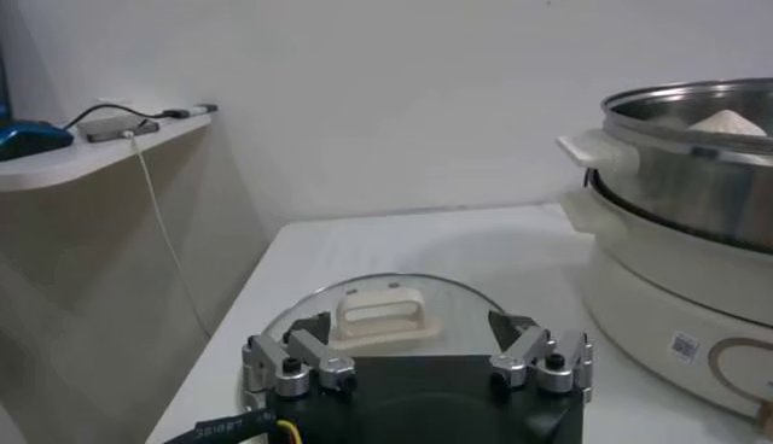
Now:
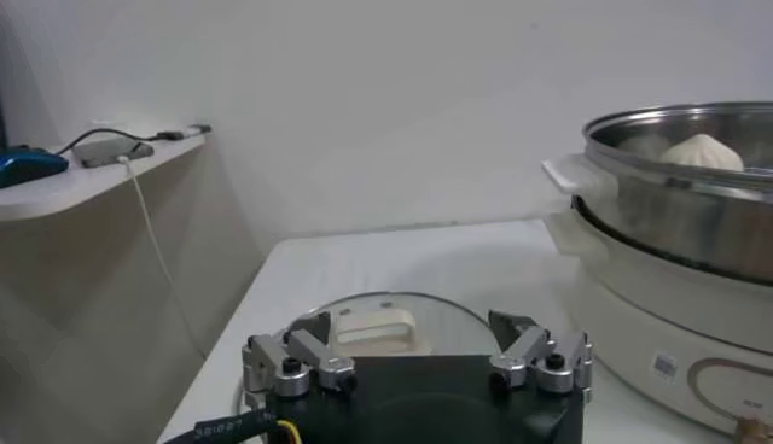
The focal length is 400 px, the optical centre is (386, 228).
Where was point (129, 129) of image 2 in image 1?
[135, 106]
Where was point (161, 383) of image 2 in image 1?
[166, 365]
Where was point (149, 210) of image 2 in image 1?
[155, 191]
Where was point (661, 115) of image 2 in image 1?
[683, 92]
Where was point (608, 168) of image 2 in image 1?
[628, 141]
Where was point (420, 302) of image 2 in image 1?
[428, 283]
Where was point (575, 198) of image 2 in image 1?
[591, 173]
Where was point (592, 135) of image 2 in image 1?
[612, 109]
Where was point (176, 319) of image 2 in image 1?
[182, 301]
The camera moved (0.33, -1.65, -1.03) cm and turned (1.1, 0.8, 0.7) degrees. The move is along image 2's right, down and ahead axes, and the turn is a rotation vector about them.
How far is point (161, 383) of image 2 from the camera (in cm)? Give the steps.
In image 1: (166, 365)
Lens distortion: small
With the camera's turn undone = (166, 365) rotated by (-1.1, -0.8, -0.7) degrees = (159, 378)
Shift in y = 378 - 383 = -5 px, too small to triangulate
Depth by eye: about 93.5 cm
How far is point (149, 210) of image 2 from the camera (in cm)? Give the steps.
In image 1: (155, 191)
Lens distortion: small
With the camera's turn undone = (155, 191) rotated by (-1.1, -0.8, -0.7) degrees = (147, 201)
Shift in y = 201 - 210 = -9 px, too small to triangulate
Depth by eye: about 76.6 cm
